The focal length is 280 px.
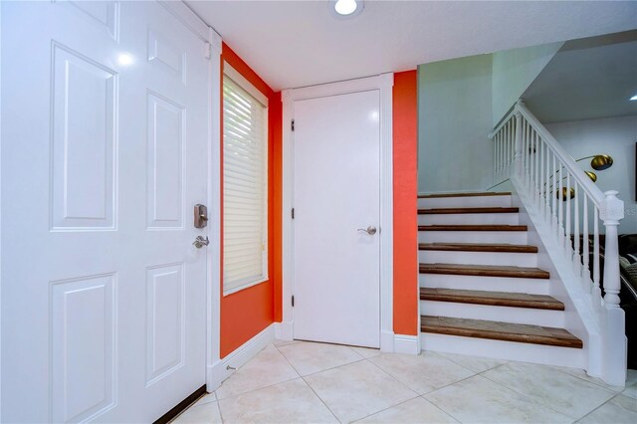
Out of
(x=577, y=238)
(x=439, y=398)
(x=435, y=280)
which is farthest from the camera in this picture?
(x=435, y=280)

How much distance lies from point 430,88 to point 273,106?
2982mm

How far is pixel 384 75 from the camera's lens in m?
2.20

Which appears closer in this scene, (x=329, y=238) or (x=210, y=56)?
(x=210, y=56)

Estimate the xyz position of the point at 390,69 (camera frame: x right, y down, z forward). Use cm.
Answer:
(55, -109, 214)

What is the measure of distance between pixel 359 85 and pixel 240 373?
2286 mm

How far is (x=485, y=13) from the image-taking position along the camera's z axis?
154 centimetres

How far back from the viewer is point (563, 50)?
6.84ft

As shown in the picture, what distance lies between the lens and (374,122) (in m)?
2.23

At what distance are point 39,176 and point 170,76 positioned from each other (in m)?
0.79

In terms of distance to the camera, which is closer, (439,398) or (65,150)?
(65,150)

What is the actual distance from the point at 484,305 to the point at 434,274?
1.46ft

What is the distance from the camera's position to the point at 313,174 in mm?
2377

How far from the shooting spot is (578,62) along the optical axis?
222 centimetres

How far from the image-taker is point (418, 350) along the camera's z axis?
210cm

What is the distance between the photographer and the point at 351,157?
7.50 feet

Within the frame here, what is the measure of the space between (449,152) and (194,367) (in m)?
4.14

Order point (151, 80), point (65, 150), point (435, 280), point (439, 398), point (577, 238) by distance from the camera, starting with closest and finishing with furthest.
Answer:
point (65, 150) → point (151, 80) → point (439, 398) → point (577, 238) → point (435, 280)

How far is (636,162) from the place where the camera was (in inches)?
130

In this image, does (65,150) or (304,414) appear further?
(304,414)

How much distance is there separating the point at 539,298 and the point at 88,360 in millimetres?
2809

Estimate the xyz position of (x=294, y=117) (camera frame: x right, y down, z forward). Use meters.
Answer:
(-0.21, -0.81, 2.42)

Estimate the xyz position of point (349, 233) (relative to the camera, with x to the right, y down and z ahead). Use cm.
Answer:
(26, 17, 228)
